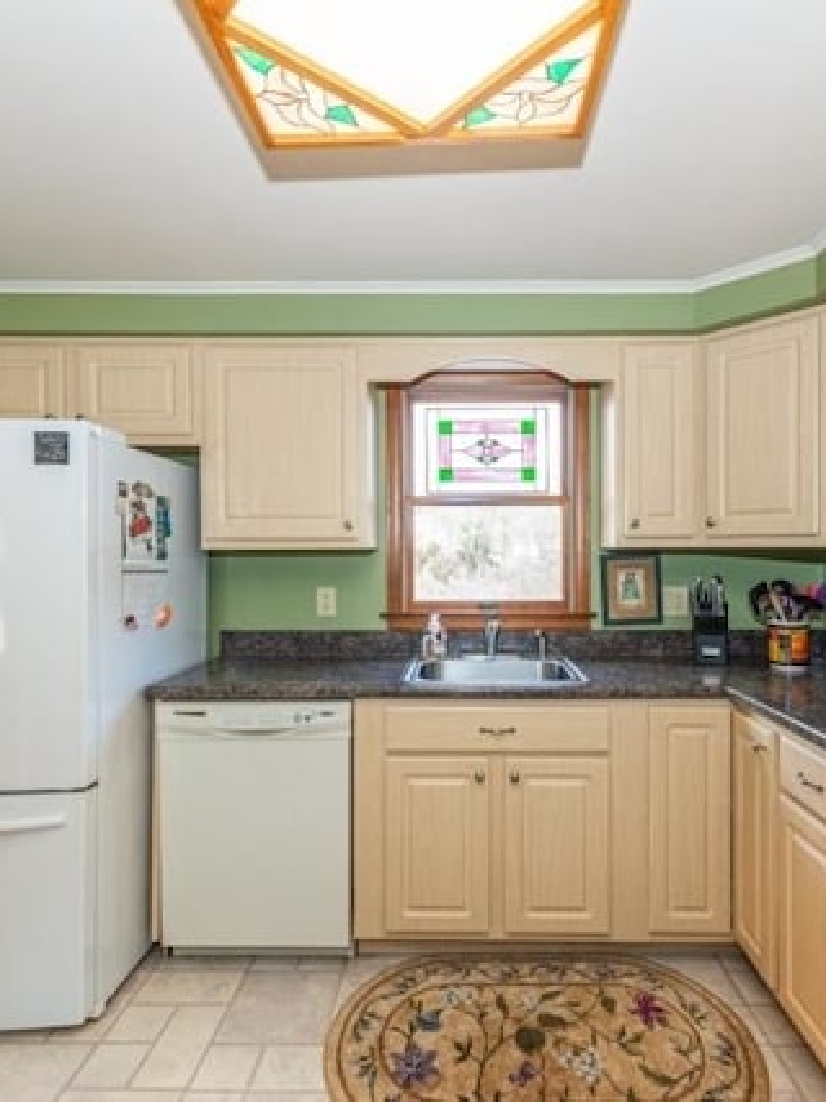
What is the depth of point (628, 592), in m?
2.826
